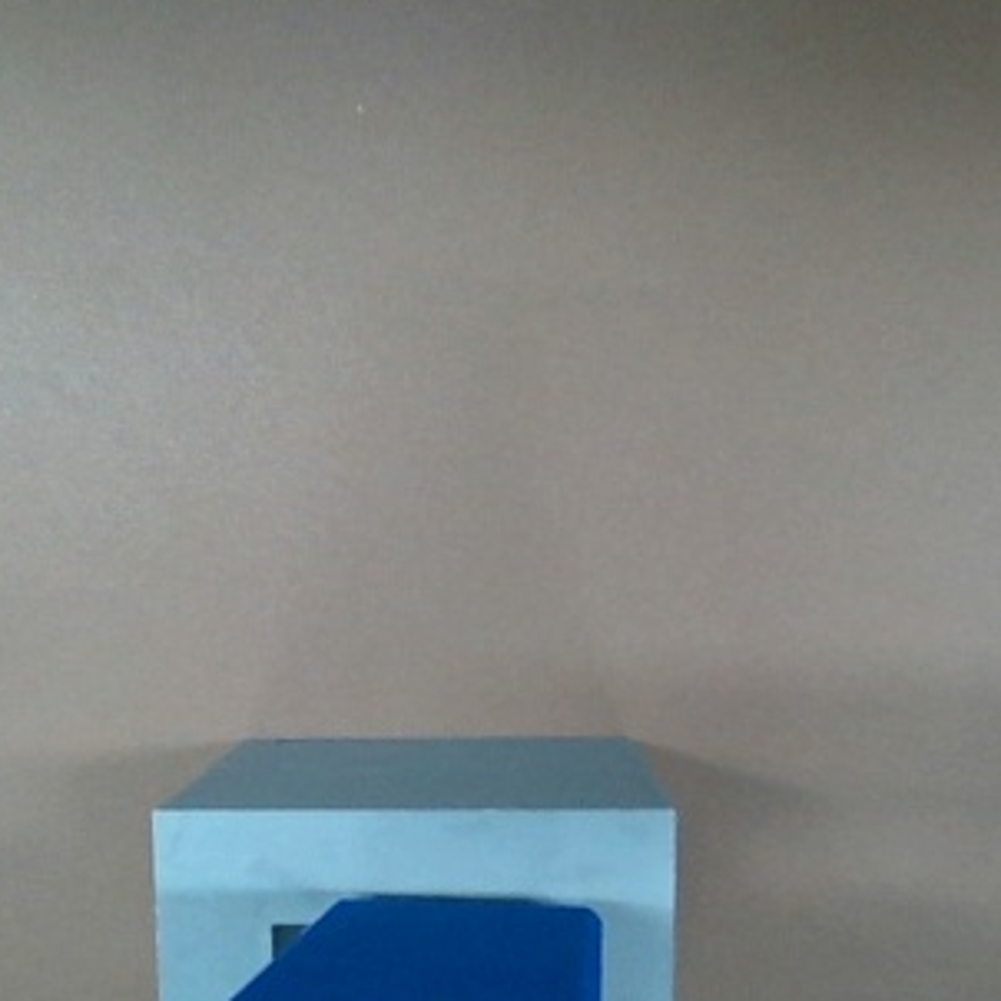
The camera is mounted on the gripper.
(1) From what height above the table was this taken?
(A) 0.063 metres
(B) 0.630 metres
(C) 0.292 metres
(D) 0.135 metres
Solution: (C) 0.292 metres
